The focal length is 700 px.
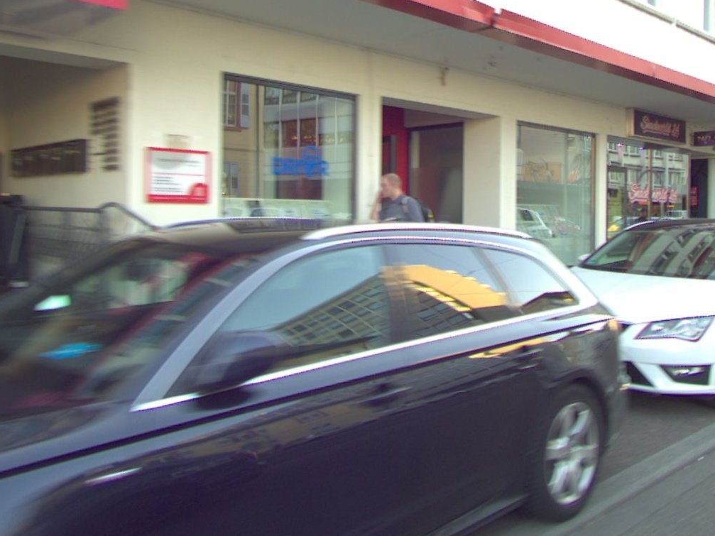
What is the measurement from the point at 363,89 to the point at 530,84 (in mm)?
3693

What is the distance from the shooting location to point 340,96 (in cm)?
868

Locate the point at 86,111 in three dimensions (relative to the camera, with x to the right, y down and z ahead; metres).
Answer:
(-2.78, -1.54, 7.01)

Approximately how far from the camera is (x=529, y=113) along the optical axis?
36.0 ft

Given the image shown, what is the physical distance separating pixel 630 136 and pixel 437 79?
579 cm

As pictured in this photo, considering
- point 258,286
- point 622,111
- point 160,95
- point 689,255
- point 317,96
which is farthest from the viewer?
point 622,111

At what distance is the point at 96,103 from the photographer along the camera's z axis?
676cm

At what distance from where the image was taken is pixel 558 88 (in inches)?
453

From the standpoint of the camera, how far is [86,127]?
7040 millimetres

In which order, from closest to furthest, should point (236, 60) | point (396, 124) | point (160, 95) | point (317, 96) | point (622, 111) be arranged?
point (160, 95) → point (236, 60) → point (317, 96) → point (396, 124) → point (622, 111)

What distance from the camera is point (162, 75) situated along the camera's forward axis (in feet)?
21.5

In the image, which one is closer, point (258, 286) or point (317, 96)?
point (258, 286)

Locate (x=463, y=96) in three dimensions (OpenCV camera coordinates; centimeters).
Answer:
(148, -231, 982)

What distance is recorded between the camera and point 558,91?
37.7 feet

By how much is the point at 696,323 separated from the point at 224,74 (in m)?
4.84

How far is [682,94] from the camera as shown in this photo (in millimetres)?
12321

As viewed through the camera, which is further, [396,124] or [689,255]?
[396,124]

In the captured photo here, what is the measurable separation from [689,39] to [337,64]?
1039cm

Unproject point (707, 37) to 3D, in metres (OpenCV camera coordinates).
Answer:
(7.80, -4.94, 15.74)

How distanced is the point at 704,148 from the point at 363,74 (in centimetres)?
1136

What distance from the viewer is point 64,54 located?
605 centimetres

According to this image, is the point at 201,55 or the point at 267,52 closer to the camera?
the point at 201,55

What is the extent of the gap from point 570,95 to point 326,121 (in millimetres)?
5022
